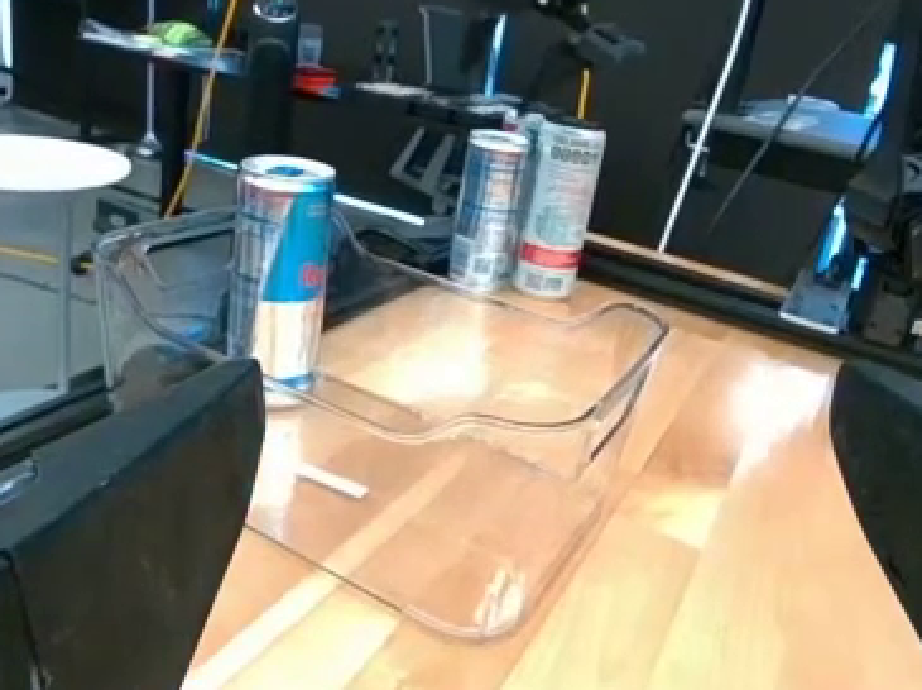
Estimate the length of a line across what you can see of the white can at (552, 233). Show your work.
Physical size ≈ 15.6 cm
Opposite edges: (540, 297), (575, 121)
Size in pixels = √((575 - 540)² + (297 - 121)²) = 179 px
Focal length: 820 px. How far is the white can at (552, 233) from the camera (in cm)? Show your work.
Distance = focal length · physical size / size in pixels = 820 · 15.6 / 179 = 71.5 cm
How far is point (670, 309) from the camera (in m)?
0.757
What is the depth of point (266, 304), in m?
0.417
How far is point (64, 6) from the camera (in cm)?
364.5
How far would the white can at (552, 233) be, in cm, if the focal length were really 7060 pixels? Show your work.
Distance = focal length · physical size / size in pixels = 7060 · 15.6 / 179 = 615.3 cm
